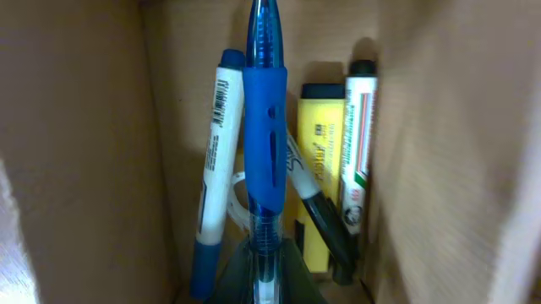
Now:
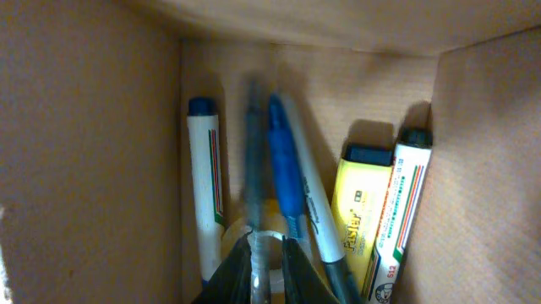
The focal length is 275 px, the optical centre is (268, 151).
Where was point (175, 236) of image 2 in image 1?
[156, 190]
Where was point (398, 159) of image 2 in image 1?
[347, 90]
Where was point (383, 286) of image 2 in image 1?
[350, 210]
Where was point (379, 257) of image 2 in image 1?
[344, 183]
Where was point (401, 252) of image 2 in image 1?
[361, 176]
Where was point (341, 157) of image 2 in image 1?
[299, 97]
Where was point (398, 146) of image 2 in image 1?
[347, 79]
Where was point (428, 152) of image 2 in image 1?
[374, 80]
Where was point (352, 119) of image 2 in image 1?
[306, 62]
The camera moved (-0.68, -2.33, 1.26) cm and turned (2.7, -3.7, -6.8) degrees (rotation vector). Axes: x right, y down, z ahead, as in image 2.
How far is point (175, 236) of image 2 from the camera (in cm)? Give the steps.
In image 1: (156, 190)
Lens distortion: small
With the camera's turn undone = (156, 190) rotated by (-2.7, 3.7, 6.8) degrees = (171, 190)
Parallax in y = 190 - 236 = -46 px
Pixels from centre = 190 - 151 = 39 px
Depth = (focal length * move down - pixels from centre * move ahead) / parallax = (275 * (-2.33) - 39 * 1.26) / (-46) = (-640.75 - 49.14) / (-46) = -689.89 / (-46) = 15.0 cm
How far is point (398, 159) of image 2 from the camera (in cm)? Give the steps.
In image 1: (347, 90)
Lens distortion: small
With the camera's turn undone = (347, 90) rotated by (-2.7, 3.7, 6.8) degrees = (372, 113)
Parallax in y = 113 - 159 = -46 px
Pixels from centre = 113 - 151 = -38 px
Depth = (focal length * move down - pixels from centre * move ahead) / parallax = (275 * (-2.33) - (-38) * 1.26) / (-46) = (-640.75 - (-47.88)) / (-46) = -592.87 / (-46) = 12.9 cm
